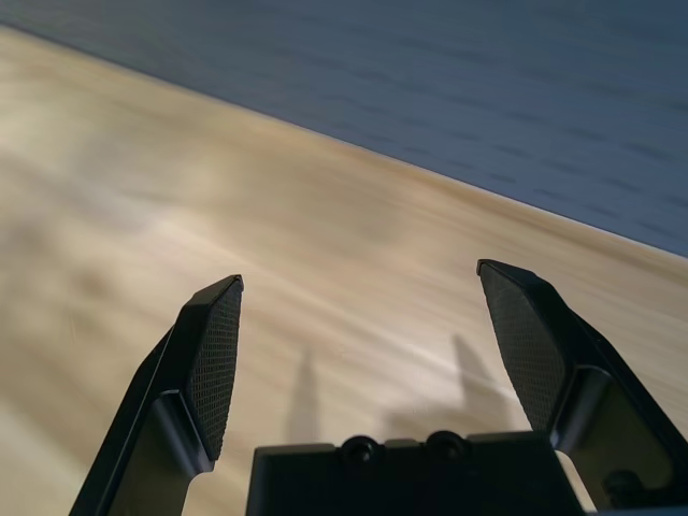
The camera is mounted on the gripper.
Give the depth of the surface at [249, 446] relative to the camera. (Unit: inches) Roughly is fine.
Estimated at 8in.
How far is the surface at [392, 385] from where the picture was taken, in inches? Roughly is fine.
Roughly 8in.
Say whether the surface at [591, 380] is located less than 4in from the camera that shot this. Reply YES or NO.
YES
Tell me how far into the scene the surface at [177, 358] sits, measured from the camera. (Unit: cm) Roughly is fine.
Around 9cm.
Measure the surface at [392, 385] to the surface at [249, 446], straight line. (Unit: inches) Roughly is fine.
Roughly 3in in a straight line.
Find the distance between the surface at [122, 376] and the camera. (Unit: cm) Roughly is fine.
Estimated at 23cm.
